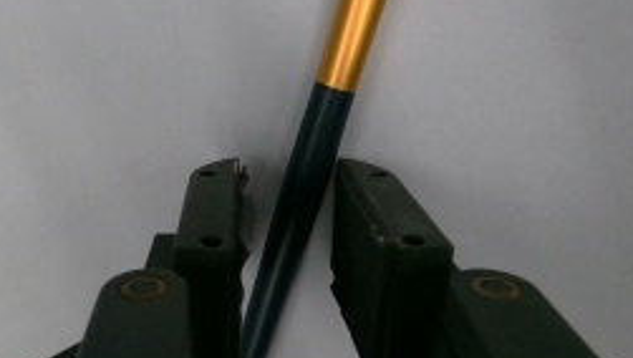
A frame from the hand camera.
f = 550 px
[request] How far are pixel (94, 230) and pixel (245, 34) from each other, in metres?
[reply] 0.053 meters
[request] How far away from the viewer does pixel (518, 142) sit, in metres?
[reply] 0.106 meters
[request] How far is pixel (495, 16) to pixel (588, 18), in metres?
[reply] 0.015 meters
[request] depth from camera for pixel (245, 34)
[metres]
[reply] 0.101 meters
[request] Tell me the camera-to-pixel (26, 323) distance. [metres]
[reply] 0.120 meters
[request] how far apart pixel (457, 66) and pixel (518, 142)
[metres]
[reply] 0.018 meters
